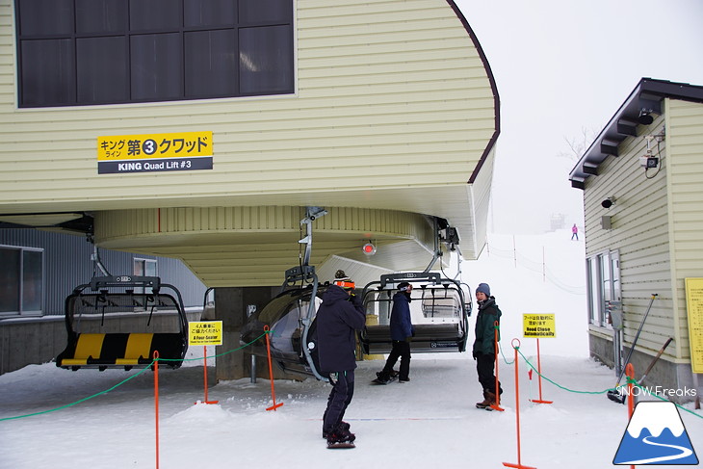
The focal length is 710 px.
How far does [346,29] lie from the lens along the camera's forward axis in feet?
34.1

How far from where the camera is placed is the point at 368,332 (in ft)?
51.2

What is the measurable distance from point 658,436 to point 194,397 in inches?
368

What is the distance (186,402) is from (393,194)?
5.11m

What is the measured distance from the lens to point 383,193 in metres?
10.5

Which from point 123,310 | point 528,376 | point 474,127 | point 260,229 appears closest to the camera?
point 474,127

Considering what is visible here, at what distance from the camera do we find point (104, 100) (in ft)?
35.5

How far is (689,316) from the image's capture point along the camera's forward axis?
995cm

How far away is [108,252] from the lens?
72.0 ft

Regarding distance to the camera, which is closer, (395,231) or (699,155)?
(699,155)

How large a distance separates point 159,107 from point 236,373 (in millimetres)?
6596

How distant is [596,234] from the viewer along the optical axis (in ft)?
54.1

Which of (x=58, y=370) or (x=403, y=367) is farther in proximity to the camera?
(x=58, y=370)

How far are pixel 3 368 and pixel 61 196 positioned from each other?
23.6 ft

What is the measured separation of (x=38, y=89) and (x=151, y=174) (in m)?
2.31

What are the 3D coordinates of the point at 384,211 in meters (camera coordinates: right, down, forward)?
(0.61, -0.43, 13.05)

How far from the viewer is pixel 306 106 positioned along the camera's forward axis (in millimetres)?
10430

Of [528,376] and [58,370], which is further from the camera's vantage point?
[58,370]

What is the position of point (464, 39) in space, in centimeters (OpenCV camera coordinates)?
(163, -280, 1021)

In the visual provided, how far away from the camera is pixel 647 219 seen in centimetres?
1152

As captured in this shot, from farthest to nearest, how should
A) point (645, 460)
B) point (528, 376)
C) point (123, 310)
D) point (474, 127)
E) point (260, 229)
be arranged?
point (123, 310) > point (528, 376) > point (260, 229) > point (474, 127) > point (645, 460)

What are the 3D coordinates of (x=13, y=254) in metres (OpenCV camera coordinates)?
(-8.00, 0.48, 16.77)

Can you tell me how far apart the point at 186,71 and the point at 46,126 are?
2.27 m
